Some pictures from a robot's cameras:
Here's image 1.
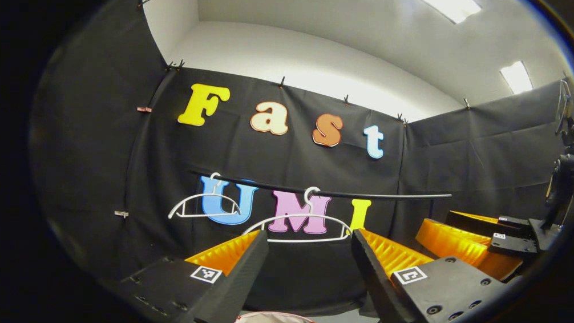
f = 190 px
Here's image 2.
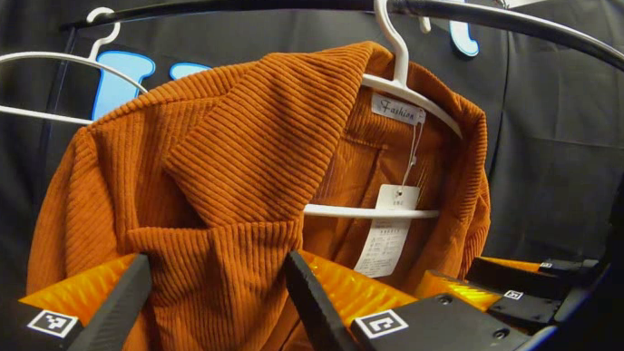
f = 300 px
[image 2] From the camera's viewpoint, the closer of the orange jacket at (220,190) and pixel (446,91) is the orange jacket at (220,190).
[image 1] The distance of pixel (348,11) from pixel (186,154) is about two hundred twelve centimetres.
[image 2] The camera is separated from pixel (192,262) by fourteen centimetres.
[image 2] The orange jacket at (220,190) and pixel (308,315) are eight centimetres apart.
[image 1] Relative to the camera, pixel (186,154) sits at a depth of ninety-seven centimetres.
